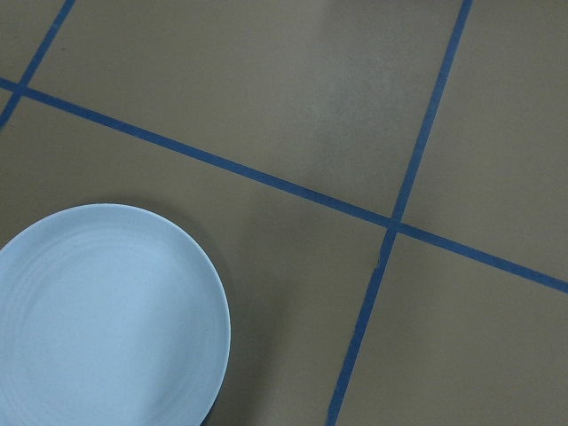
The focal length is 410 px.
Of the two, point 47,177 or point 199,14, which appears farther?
point 199,14

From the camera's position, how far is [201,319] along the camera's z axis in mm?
376

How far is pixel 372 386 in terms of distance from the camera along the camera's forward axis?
1.217 feet

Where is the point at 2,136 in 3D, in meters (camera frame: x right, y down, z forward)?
(-0.286, -0.076, 0.413)

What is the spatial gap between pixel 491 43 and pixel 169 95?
0.35m

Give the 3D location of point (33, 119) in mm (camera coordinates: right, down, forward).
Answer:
(-257, -94, 418)

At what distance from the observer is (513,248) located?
0.40 m

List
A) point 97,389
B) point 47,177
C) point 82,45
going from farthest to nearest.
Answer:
point 82,45, point 47,177, point 97,389

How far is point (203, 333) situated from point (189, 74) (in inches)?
10.34

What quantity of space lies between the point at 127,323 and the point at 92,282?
50 millimetres

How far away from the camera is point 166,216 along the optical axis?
400 millimetres

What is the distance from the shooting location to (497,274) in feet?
1.29

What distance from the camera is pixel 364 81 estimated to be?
1.427 ft

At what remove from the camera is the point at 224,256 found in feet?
1.29

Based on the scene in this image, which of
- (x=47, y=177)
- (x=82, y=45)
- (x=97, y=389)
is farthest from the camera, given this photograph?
(x=82, y=45)

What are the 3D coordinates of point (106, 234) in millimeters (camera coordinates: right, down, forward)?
(-167, 22, 386)

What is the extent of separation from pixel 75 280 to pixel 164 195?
113mm

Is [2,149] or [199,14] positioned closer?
[2,149]

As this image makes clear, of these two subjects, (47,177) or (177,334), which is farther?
(47,177)

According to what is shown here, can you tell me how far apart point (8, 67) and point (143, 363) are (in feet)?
1.10

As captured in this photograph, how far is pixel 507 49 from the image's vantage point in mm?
448

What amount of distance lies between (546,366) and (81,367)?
42.4 cm

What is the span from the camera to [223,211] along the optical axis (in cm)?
40.2
